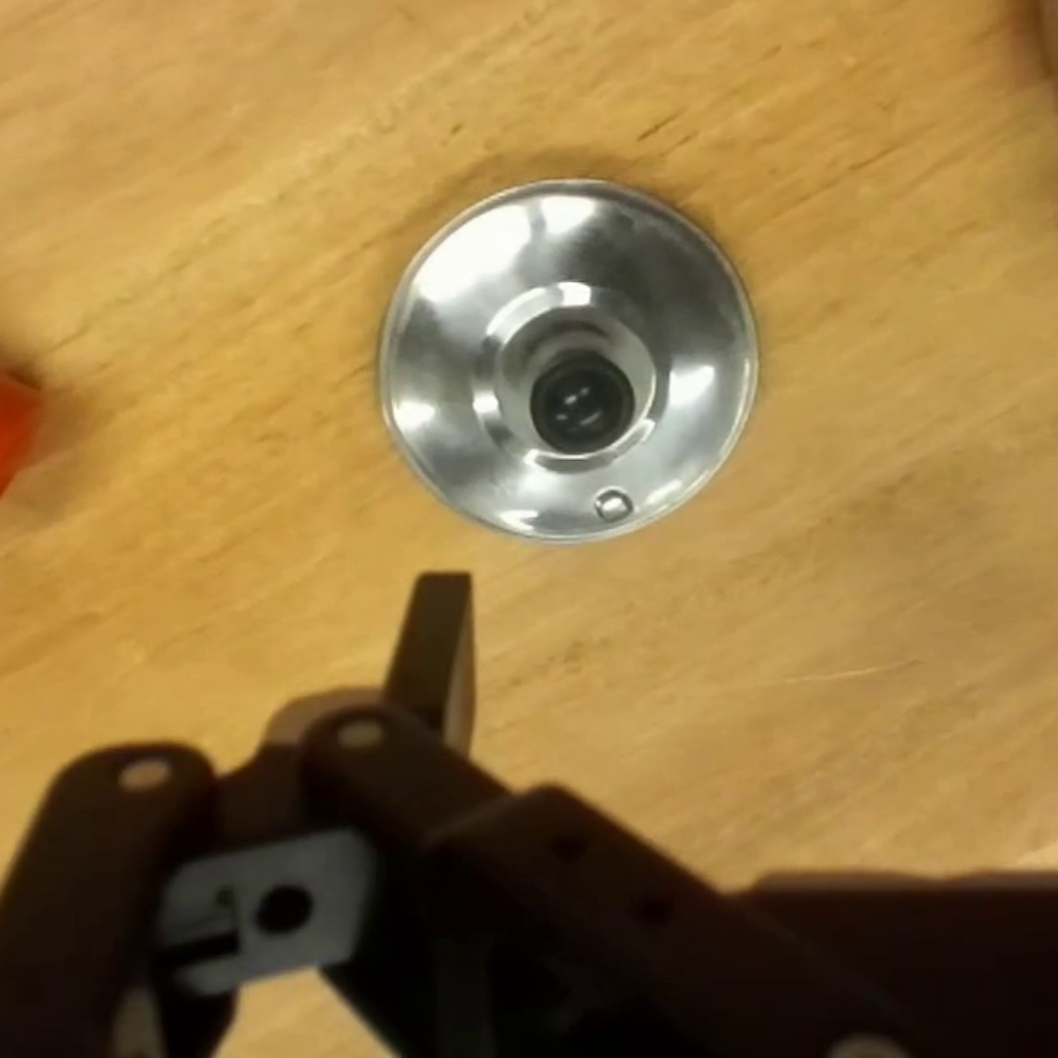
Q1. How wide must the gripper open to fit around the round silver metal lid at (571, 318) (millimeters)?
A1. 94 mm

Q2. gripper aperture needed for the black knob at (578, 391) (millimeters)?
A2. 24 mm

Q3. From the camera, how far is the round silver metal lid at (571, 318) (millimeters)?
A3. 285 mm

